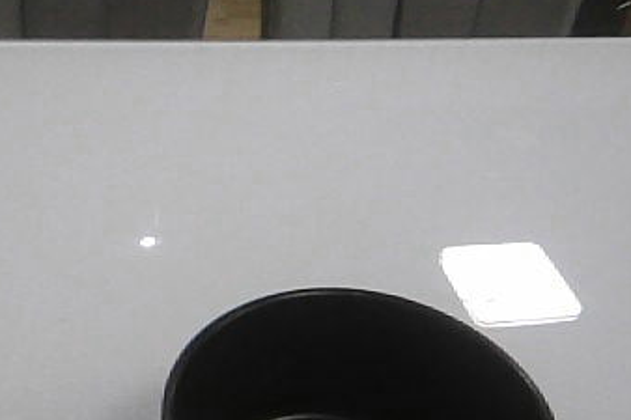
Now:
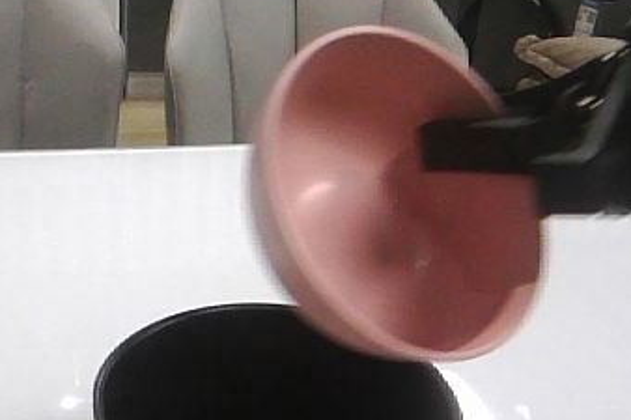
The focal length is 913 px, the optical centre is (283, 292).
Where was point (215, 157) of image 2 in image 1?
[308, 56]
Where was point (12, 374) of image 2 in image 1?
[86, 322]
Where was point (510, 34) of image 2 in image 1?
out of view
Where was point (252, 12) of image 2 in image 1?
out of view
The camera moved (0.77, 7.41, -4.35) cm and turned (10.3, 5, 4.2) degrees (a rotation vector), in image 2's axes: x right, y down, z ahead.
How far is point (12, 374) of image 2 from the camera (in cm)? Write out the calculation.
Same point in image 1: (86, 322)
Lens distortion: small
Corrected for the turn = (86, 322) rotated by (-10.3, -5, -4.2) degrees = (4, 510)
Parallax in y = 510 - 374 = 136 px
Pixels from centre = 510 - 292 = 218 px
Depth = (focal length * move down - pixels from centre * move ahead) / parallax = (913 * 7.41 - 218 * (-4.35)) / 136 = (6765.33 - (-948.3)) / 136 = 7713.63 / 136 = 56.7 cm
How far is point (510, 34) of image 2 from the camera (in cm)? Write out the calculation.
Same point in image 1: out of view, so can't triangulate
Depth by eye: about 219.1 cm
